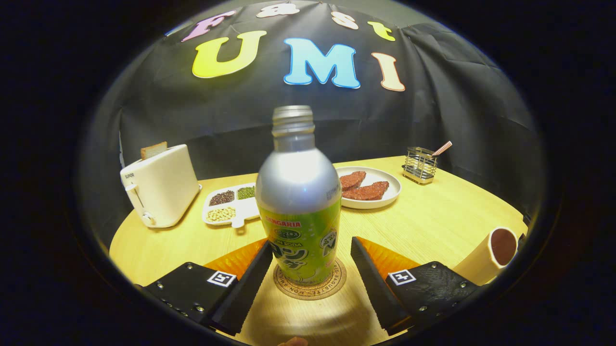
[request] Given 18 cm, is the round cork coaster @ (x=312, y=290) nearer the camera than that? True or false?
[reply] true
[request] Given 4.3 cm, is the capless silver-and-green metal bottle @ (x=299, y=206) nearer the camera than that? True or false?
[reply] false
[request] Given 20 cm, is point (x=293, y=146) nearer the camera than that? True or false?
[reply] true
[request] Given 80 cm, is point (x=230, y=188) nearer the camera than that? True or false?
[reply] true
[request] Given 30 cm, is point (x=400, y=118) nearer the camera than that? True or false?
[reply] false
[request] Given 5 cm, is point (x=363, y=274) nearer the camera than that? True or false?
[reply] false
